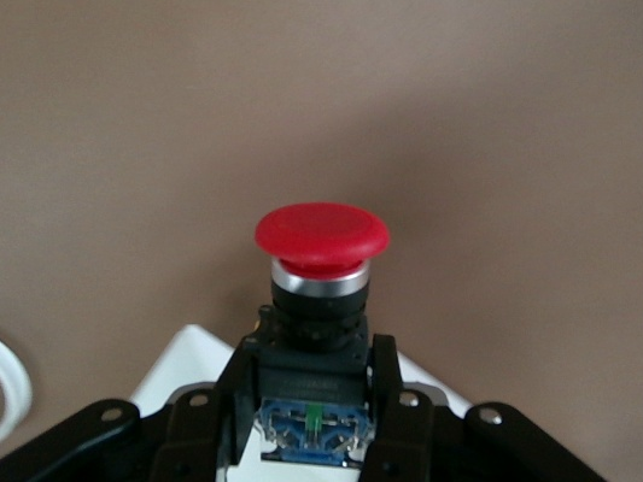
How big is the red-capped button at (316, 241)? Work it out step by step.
Actual size ≈ 4.0 cm
Endpoints: (256, 241), (389, 241)
Size in the image = 389 - 256 = 133 px
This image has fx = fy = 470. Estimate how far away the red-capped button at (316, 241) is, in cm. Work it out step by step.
Depth = focal length × actual size / size in the image = 470 × 4.0 / 133 = 14.1 cm
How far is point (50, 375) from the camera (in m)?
0.564
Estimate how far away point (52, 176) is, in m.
0.496
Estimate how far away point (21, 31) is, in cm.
45.8
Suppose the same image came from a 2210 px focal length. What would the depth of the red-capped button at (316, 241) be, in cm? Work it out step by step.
Depth = focal length × actual size / size in the image = 2210 × 4.0 / 133 = 66.5 cm
